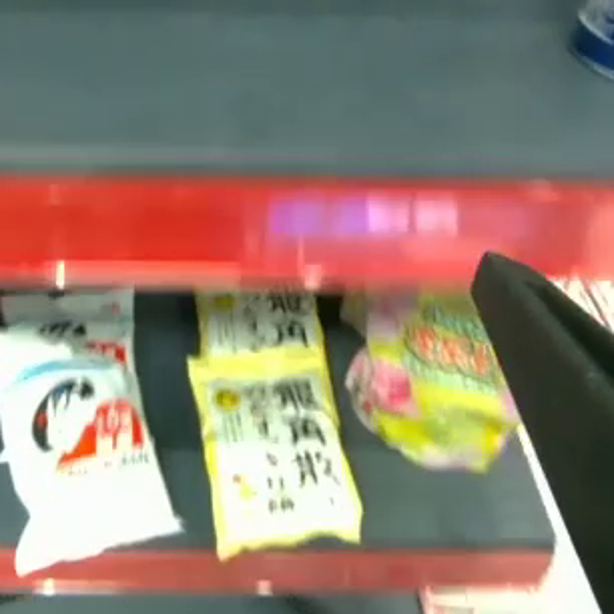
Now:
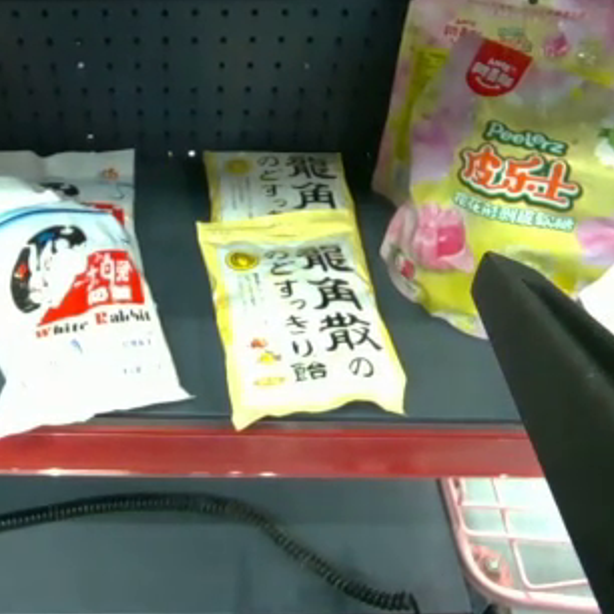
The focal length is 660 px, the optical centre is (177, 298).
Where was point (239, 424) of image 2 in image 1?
[222, 555]
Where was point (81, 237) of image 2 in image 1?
[90, 390]
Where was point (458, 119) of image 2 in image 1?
[403, 298]
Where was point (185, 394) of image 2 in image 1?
[178, 527]
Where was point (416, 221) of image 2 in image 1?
[372, 369]
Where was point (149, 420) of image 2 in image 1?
[149, 550]
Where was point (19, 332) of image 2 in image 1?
[39, 469]
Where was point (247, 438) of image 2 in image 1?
[229, 564]
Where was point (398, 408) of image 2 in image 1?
[356, 539]
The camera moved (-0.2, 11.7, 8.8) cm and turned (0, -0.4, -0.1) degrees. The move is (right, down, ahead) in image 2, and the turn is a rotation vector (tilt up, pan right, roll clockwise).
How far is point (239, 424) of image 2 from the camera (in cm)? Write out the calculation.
Same point in image 1: (222, 555)
Lens distortion: small
With the camera's turn undone = (222, 555) rotated by (0, 0.4, 0.1) degrees = (226, 555)
Parallax in y = 555 - 424 = 131 px
Pixels from centre = 555 - 298 = 257 px
Depth = (focal length * move down - pixels from centre * move ahead) / parallax = (660 * 11.7 - 257 * 8.8) / 131 = (7722 - 2261.6) / 131 = 5460.4 / 131 = 41.7 cm
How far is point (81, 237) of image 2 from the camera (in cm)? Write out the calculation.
Same point in image 1: (90, 390)
Lens distortion: small
With the camera's turn undone = (90, 390) rotated by (0, 0.4, 0.1) degrees = (95, 390)
Parallax in y = 390 - 237 = 153 px
Pixels from centre = 390 - 298 = 92 px
Depth = (focal length * move down - pixels from centre * move ahead) / parallax = (660 * 11.7 - 92 * 8.8) / 153 = (7722 - 809.6) / 153 = 6912.4 / 153 = 45.2 cm
